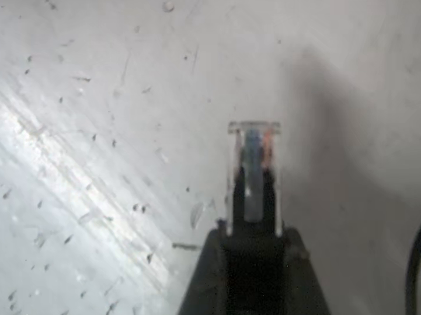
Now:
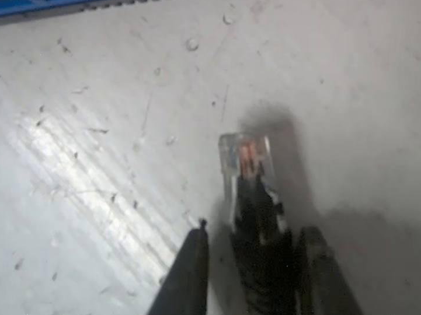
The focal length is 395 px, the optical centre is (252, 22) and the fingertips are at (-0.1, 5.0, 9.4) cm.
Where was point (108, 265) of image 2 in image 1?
[88, 195]
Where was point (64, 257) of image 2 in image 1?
[49, 188]
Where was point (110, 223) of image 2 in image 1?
[90, 159]
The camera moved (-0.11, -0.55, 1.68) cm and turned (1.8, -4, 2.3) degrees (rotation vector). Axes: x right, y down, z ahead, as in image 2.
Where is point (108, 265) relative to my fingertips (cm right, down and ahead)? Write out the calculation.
Match in image 1: (88, 195)
Lens distortion: small
Corrected for the turn = (88, 195) rotated by (-1.8, 4, -2.3) degrees = (125, 211)
Shift in y = 211 - 265 = -54 px
Pixels from centre = 211 - 22 = 189 px
Depth = (focal length * move down - pixels from centre * move ahead) / shift = (395 * (-0.55) - 189 * 1.68) / (-54) = (-217.25 - 317.52) / (-54) = -534.77 / (-54) = 9.9 cm
Right of the camera ≈ -3.6 cm
Down from the camera ≈ 5.7 cm
Offset = (right, down, depth) - fingertips = (-3.6, 5.7, 9.9) - (-0.1, 5.0, 9.4) = (-3.5, 0.7, 0.5) cm
Would closing now pinch that exact spot? maybe
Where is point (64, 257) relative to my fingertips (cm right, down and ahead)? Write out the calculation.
Match in image 1: (49, 188)
Lens distortion: small
Corrected for the turn = (49, 188) rotated by (-1.8, 4, -2.3) degrees = (87, 205)
Shift in y = 205 - 257 = -52 px
Pixels from centre = 205 - 22 = 183 px
Depth = (focal length * move down - pixels from centre * move ahead) / shift = (395 * (-0.55) - 183 * 1.68) / (-52) = (-217.25 - 307.44) / (-52) = -524.69 / (-52) = 10.1 cm
Right of the camera ≈ -4.8 cm
Down from the camera ≈ 5.7 cm
Offset = (right, down, depth) - fingertips = (-4.8, 5.7, 10.1) - (-0.1, 5.0, 9.4) = (-4.7, 0.7, 0.7) cm
Would closing now pinch that exact spot? maybe
